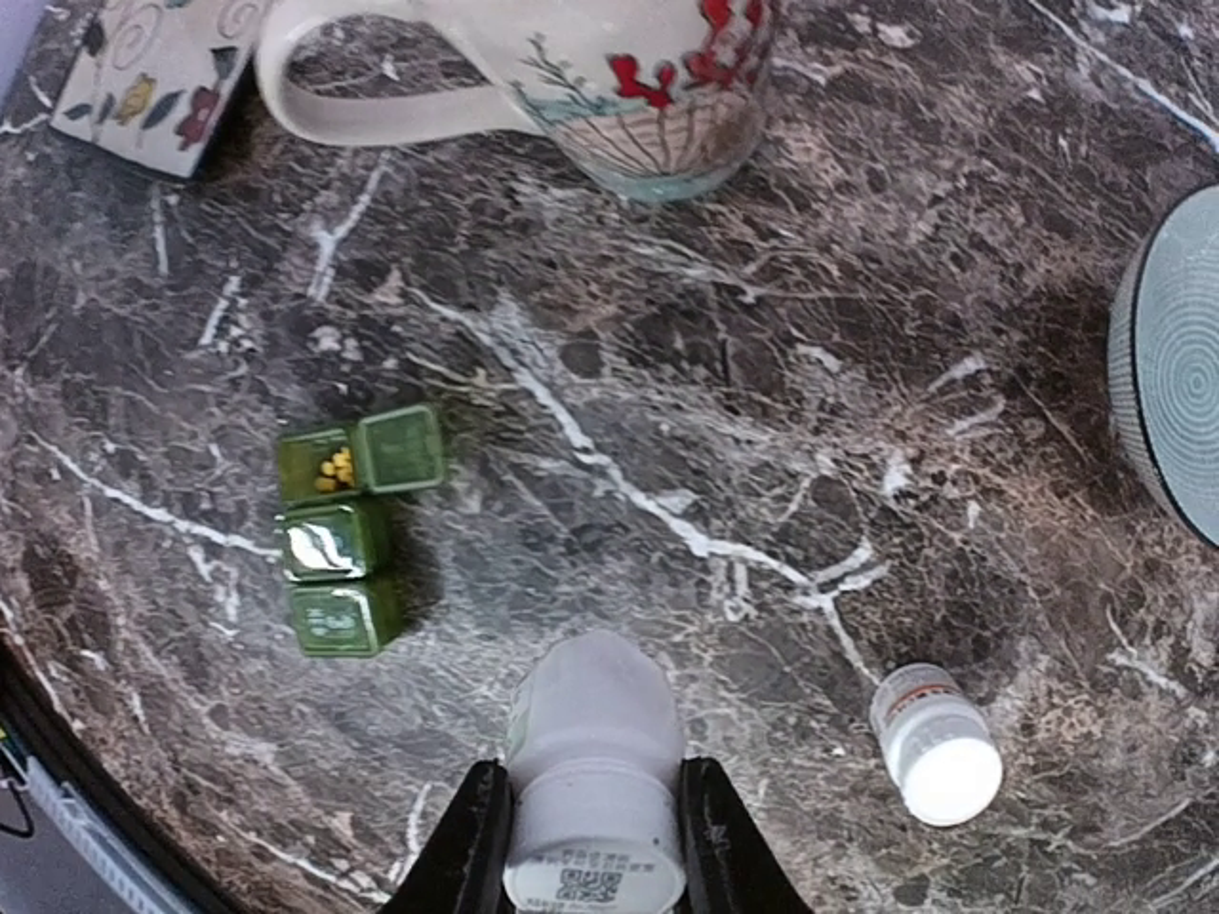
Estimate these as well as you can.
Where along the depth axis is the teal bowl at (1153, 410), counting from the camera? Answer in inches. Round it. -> It's about 5 inches away.
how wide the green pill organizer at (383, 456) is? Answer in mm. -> Close to 26 millimeters.
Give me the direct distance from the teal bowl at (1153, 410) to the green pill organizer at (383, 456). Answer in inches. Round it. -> Roughly 9 inches.
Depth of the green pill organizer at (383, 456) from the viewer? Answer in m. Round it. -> That's 0.22 meters.
